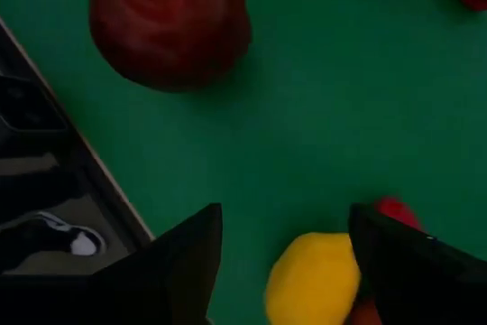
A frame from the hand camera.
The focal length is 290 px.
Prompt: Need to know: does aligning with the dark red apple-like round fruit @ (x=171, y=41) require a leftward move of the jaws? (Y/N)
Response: Y.

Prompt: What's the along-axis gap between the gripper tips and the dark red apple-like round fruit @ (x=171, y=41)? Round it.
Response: Around 0.04 m to go.

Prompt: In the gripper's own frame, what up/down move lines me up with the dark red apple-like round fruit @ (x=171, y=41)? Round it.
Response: You'd move 0.06 m up.

